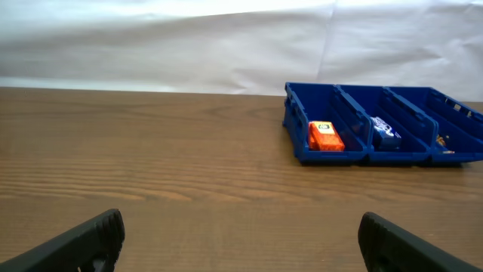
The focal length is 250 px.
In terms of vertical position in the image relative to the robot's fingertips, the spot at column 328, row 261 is further down.
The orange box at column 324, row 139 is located 310 mm from the end effector's fingertips.
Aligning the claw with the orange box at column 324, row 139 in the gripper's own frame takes 118 mm to the right and 97 mm down.
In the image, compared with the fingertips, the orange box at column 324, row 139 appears higher.
